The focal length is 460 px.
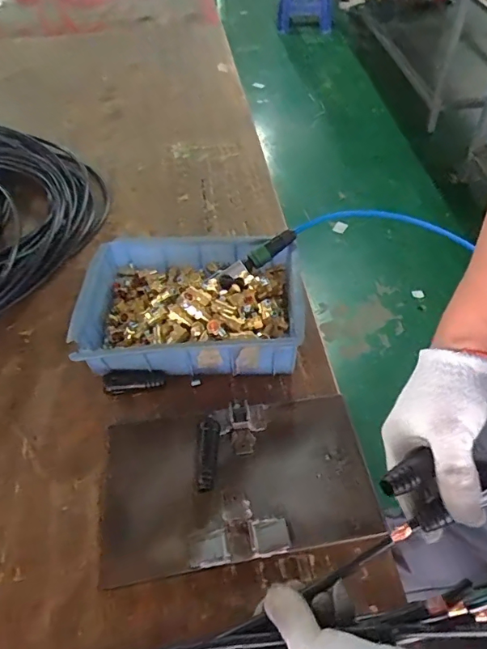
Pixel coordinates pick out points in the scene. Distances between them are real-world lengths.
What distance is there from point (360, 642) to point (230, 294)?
41.1 cm

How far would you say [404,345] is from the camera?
62.01 inches

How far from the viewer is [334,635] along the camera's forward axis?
1.058 feet

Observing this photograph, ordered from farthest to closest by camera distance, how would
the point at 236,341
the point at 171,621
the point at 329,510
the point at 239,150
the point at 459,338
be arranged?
the point at 239,150
the point at 236,341
the point at 329,510
the point at 171,621
the point at 459,338

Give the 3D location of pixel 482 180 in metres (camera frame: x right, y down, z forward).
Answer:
(1.027, -0.617, 1.985)

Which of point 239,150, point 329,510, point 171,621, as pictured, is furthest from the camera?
point 239,150

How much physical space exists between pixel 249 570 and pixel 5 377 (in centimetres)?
43.5

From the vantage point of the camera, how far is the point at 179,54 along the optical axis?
4.686 ft

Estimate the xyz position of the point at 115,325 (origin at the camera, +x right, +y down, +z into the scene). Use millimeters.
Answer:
(-184, 2, 662)

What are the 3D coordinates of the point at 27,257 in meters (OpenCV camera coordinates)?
(-0.347, -0.107, 0.743)

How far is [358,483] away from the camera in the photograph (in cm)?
51.9

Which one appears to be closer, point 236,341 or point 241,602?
point 241,602

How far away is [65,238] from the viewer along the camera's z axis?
807 mm

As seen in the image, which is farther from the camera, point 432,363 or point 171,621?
point 171,621

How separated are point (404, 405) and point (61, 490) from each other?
15.99 inches

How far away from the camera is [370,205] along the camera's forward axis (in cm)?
211.4

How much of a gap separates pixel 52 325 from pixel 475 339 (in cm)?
58.2

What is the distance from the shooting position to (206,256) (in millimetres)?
715

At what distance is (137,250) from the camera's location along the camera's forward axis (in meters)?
0.695

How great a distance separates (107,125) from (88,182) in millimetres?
241

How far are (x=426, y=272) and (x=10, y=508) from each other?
1633mm

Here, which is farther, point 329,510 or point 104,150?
point 104,150

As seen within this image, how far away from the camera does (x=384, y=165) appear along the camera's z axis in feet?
8.346
